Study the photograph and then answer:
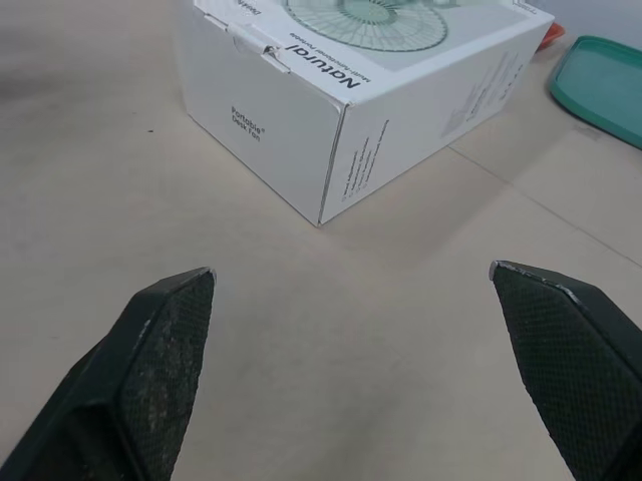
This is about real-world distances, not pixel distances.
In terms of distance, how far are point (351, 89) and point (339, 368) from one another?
0.430 ft

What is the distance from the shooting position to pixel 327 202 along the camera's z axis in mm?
224

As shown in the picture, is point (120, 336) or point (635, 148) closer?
point (120, 336)

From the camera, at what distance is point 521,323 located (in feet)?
0.285

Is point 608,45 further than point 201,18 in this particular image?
Yes

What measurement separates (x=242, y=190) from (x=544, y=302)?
0.643 feet

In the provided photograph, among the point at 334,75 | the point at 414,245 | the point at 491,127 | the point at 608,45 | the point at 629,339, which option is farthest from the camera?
the point at 608,45

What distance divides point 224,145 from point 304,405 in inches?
7.03

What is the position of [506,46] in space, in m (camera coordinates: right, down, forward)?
(0.130, -0.136, 0.269)

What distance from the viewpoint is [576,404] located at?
0.068 meters

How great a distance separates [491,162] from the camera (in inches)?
12.07

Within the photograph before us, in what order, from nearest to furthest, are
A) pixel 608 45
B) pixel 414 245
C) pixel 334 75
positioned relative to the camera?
pixel 334 75 < pixel 414 245 < pixel 608 45

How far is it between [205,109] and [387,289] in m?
0.170

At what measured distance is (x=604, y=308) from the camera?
0.220ft

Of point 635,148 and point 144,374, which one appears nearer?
point 144,374

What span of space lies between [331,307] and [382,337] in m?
0.029

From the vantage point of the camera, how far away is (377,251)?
228mm

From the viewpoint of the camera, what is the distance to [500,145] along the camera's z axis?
32.5 cm

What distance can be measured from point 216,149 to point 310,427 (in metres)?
0.186

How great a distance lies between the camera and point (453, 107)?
27.1 cm

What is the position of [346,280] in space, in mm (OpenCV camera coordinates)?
(14, 21, 212)

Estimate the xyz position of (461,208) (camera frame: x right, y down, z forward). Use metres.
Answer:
(0.096, -0.022, 0.264)

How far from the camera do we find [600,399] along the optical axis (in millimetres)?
62
